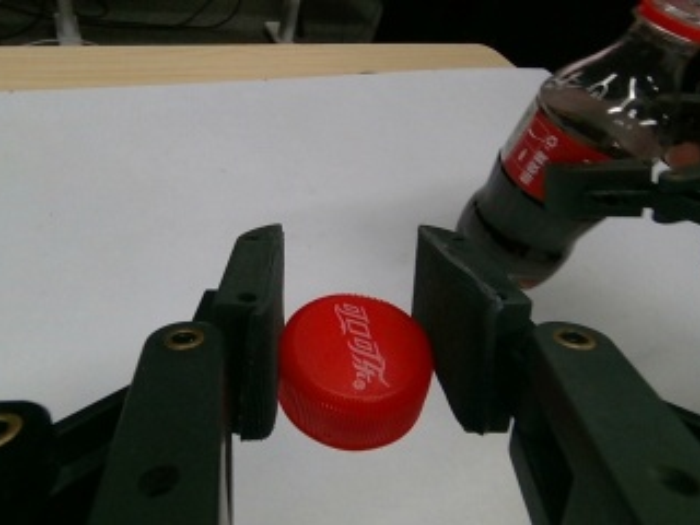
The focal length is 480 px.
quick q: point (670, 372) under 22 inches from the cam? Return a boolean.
True

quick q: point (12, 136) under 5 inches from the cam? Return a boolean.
False

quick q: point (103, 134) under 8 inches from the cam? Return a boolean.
False

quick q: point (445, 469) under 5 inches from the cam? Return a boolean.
False

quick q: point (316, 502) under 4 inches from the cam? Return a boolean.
False

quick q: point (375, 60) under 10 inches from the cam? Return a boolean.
False

